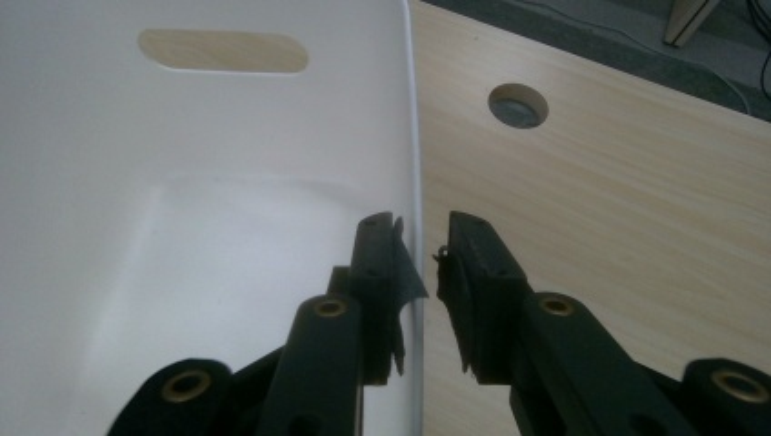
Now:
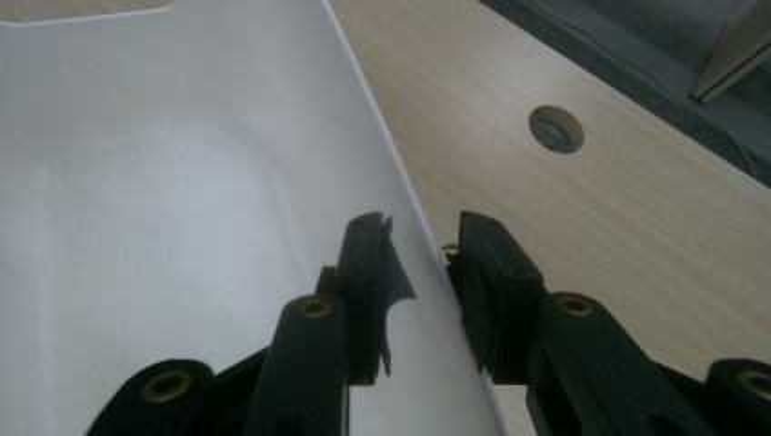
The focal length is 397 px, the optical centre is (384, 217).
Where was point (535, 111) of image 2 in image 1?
[493, 93]
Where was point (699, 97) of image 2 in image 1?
[672, 41]
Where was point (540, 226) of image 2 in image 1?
[521, 205]
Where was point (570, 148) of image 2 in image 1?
[536, 121]
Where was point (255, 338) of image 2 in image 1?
hidden
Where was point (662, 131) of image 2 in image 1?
[627, 83]
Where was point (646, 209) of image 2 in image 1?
[626, 165]
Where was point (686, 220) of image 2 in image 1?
[670, 167]
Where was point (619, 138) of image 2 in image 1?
[584, 100]
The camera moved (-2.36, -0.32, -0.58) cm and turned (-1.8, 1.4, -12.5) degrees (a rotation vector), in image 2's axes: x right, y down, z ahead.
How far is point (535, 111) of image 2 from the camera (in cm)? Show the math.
In image 1: (493, 93)
Lens distortion: small
Corrected for the turn = (493, 93) rotated by (1.8, -1.4, 12.5) degrees = (509, 106)
Disparity in x = 509 - 535 = -26 px
Pixels from centre = 509 - 384 = 125 px
Depth = (focal length * move right - pixels from centre * move ahead) / disparity = (397 * (-2.36) - 125 * (-0.58)) / (-26) = (-936.92 - (-72.5)) / (-26) = -864.42 / (-26) = 33.2 cm
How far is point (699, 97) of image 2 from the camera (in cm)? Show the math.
In image 1: (672, 41)
Lens distortion: small
Corrected for the turn = (672, 41) rotated by (1.8, -1.4, 12.5) degrees = (693, 95)
Disparity in x = 693 - 699 = -6 px, too small to triangulate
Estimated depth ~ 124.4 cm
